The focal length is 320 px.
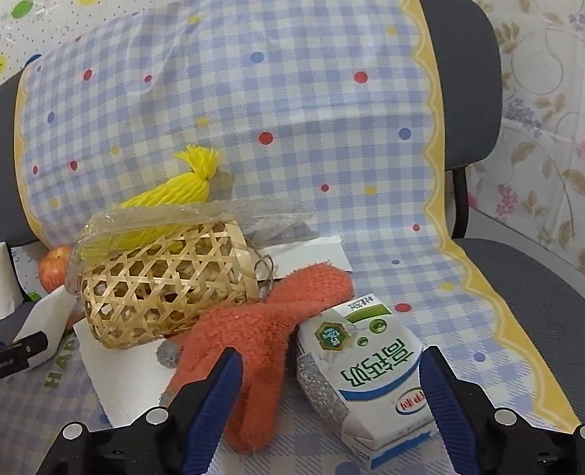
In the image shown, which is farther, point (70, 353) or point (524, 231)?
point (524, 231)

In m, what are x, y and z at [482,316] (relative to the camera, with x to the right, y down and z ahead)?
(0.165, 0.067, 0.235)

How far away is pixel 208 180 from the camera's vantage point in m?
0.31

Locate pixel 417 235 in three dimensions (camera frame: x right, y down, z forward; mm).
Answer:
(156, -5, 376)

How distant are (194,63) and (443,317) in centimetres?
37.1

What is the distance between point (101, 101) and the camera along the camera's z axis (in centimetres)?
30.3

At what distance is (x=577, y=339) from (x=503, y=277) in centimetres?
10.8

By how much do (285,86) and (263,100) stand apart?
1.13 inches

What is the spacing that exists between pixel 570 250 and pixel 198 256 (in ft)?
1.65

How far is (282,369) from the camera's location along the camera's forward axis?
0.19 metres

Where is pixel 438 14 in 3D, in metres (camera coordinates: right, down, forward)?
(0.170, -0.293, 0.297)

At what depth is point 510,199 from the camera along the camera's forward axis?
0.44 meters

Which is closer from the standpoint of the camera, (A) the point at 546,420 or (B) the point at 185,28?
(A) the point at 546,420

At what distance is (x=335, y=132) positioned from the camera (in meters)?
0.34

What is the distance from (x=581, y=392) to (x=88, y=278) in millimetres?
379

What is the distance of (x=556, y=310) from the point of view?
21.3 cm

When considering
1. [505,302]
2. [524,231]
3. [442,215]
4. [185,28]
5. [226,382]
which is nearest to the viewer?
[226,382]

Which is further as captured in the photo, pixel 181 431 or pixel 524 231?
pixel 524 231

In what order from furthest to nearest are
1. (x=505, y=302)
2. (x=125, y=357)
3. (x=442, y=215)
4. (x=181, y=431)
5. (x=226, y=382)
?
1. (x=442, y=215)
2. (x=505, y=302)
3. (x=125, y=357)
4. (x=226, y=382)
5. (x=181, y=431)

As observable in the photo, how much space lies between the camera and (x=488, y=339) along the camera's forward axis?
0.21 meters

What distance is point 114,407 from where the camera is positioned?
179mm

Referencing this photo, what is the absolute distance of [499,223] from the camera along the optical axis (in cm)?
48.0

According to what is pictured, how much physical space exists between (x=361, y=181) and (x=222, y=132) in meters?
0.17
